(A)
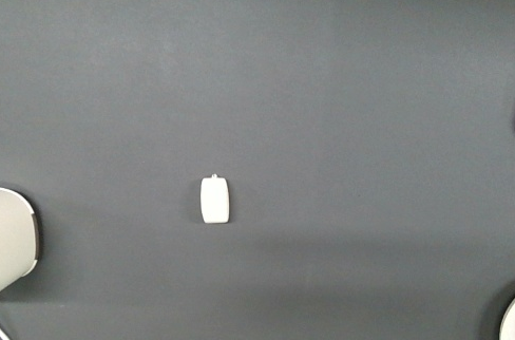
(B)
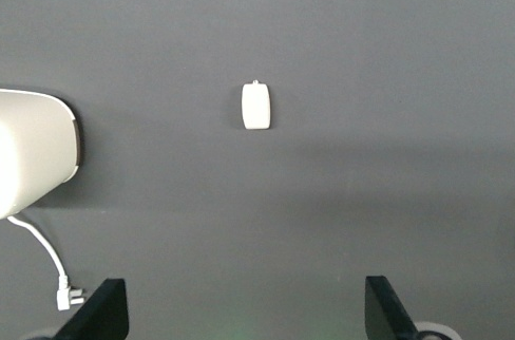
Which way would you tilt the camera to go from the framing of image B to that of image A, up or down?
up

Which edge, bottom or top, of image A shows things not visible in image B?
top

